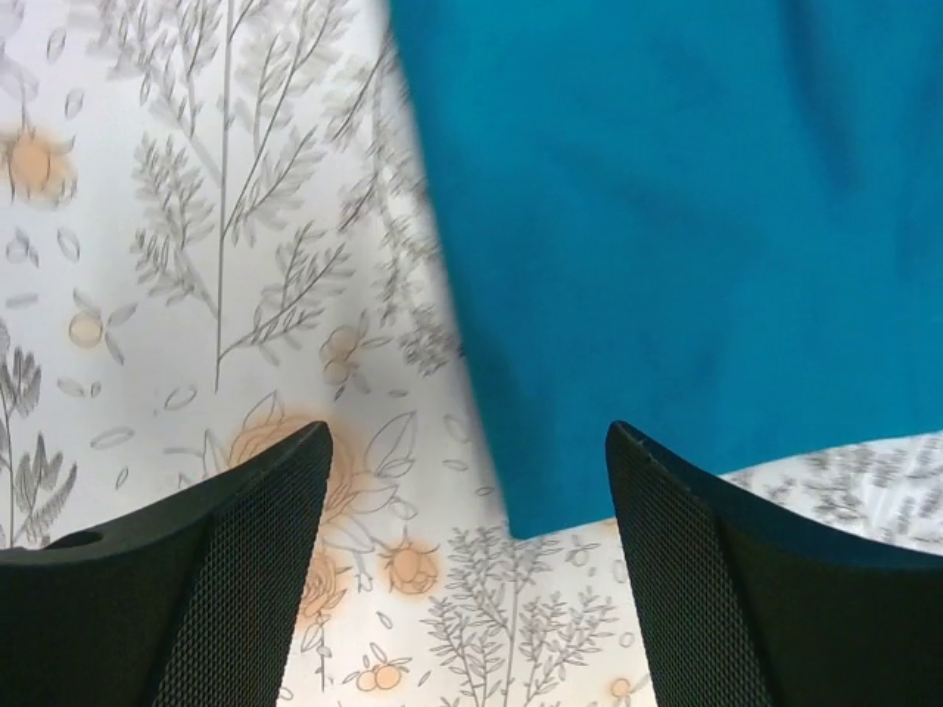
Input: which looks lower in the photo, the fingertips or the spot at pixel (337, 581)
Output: the spot at pixel (337, 581)
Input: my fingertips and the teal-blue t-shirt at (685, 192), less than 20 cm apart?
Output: yes
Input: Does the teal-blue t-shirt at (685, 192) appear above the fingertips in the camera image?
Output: yes
